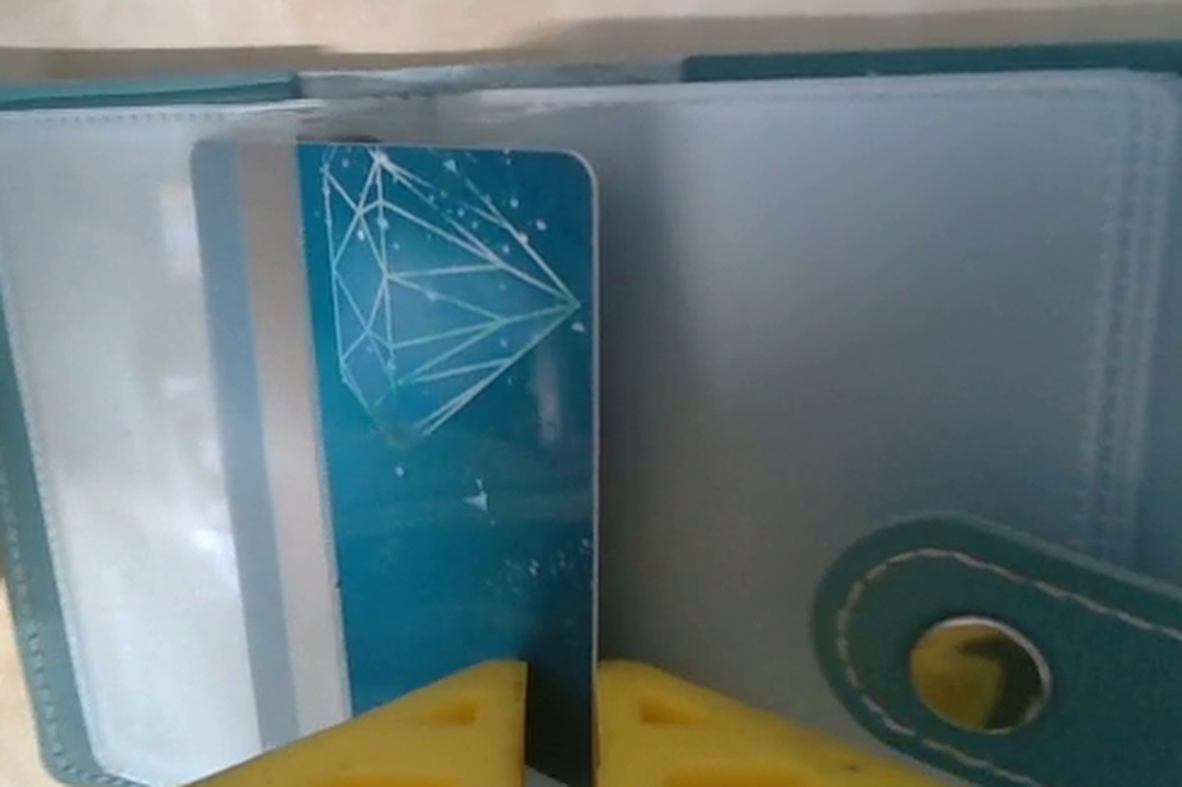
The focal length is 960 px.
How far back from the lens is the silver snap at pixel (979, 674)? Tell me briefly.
8.1 cm, roughly.
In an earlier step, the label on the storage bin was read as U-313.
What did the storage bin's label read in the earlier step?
The storage bin's label read U-313.
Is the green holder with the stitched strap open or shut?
Open
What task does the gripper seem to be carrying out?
It seems to be moving a card into or out of a clear plastic sleeve.
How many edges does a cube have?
A cube has 12 edges.
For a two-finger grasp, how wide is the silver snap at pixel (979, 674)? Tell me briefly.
About 1.1 cm, judging by the image.
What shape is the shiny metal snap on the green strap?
Round
